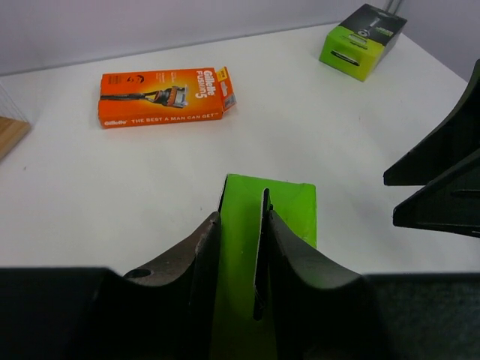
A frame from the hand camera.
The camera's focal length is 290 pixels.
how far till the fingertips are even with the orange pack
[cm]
Roughly 29.4 cm.
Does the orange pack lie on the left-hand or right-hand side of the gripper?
Left.
